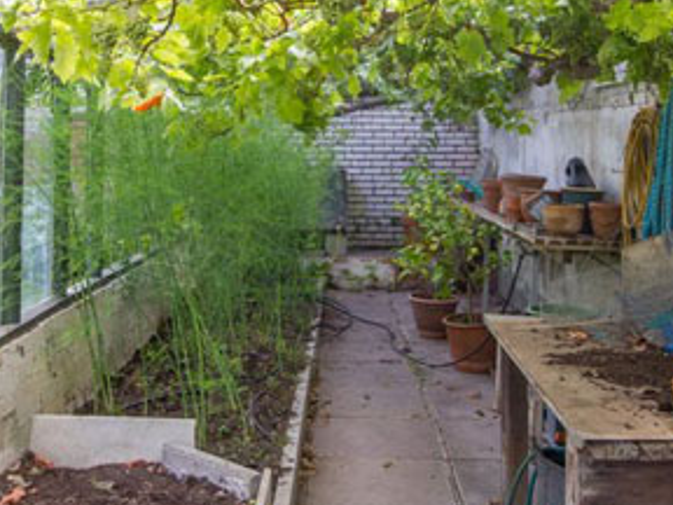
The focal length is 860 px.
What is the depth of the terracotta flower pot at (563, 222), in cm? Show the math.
Opposite edges: (542, 220), (583, 220)
True size ~ 23.3 cm
Size in pixels = 583 - 542 = 41 px
Distance from the camera = focal length * true size / size in pixels = 860 * 23.3 / 41 = 488.7 cm
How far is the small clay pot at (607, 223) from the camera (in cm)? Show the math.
Opposite edges: (604, 201), (604, 241)
True size ~ 22.1 cm
Size in pixels = 241 - 201 = 40 px
Distance from the camera = focal length * true size / size in pixels = 860 * 22.1 / 40 = 475.1 cm
